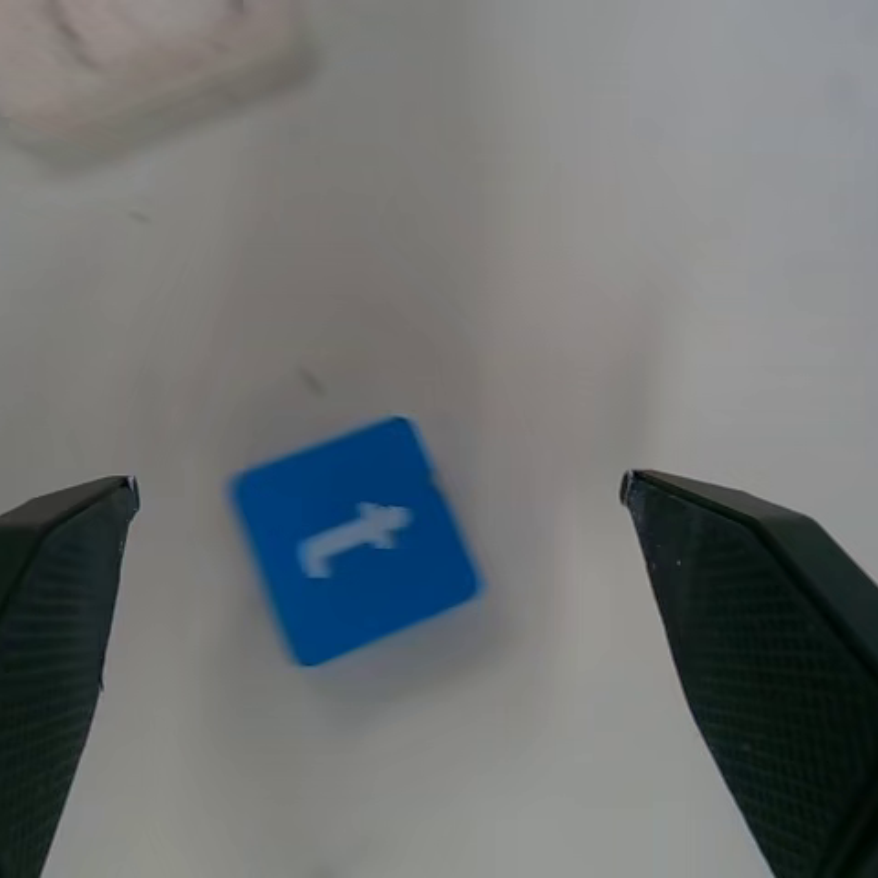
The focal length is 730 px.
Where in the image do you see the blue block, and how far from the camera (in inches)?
(355, 540), 4.5 in
